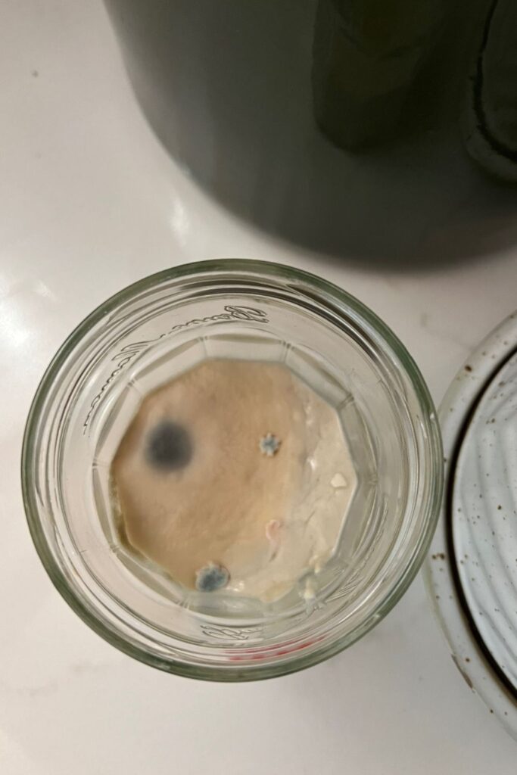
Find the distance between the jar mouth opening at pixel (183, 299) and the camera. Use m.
Roughly 0.226 meters.

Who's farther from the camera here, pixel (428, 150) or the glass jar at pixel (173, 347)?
That's the glass jar at pixel (173, 347).

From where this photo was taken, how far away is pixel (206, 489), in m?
Its depth is about 0.228 meters.

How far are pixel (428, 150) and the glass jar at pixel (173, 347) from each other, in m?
Looks like 0.076 meters.

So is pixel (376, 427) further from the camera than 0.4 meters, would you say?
no

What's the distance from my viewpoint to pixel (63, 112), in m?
That's 0.260 meters.

